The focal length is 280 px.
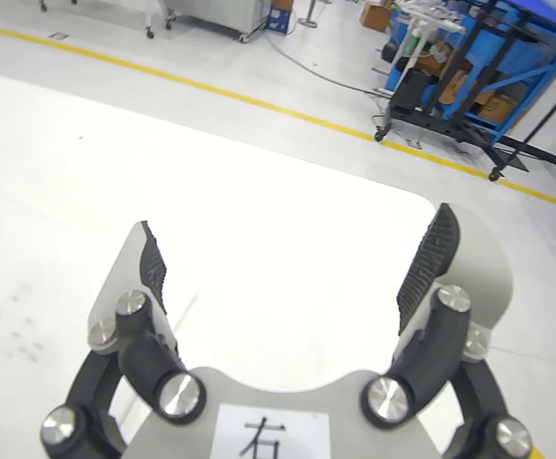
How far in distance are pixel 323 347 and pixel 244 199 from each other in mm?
209

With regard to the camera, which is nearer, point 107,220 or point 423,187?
point 107,220

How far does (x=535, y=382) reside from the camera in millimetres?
1171

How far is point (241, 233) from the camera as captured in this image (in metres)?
0.354

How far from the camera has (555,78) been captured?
7.480 ft

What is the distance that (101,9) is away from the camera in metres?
2.512

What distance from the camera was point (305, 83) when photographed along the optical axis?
251.6cm

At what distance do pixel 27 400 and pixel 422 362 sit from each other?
28.1cm

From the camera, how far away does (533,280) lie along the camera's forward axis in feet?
5.107

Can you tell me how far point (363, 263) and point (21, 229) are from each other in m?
0.398

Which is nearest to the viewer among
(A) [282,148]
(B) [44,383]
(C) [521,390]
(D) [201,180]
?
(B) [44,383]

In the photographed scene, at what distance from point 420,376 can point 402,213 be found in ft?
1.420

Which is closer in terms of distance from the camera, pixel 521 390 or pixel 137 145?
pixel 137 145

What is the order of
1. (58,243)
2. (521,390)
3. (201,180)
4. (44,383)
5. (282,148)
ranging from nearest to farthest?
1. (44,383)
2. (58,243)
3. (201,180)
4. (521,390)
5. (282,148)

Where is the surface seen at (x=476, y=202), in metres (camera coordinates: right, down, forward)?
(1.347, -0.182, 1.914)

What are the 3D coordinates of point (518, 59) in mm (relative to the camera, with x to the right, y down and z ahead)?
(1941, -1353, 2098)

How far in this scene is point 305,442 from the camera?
52mm

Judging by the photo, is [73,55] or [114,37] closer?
[73,55]

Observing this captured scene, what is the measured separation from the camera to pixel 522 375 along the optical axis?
1.173 m

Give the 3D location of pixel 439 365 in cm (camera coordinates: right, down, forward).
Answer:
(3.8, 3.2, 6.8)

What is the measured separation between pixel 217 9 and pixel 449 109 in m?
2.399

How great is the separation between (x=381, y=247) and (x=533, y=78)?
3024 millimetres

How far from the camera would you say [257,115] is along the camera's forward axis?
6.486 ft
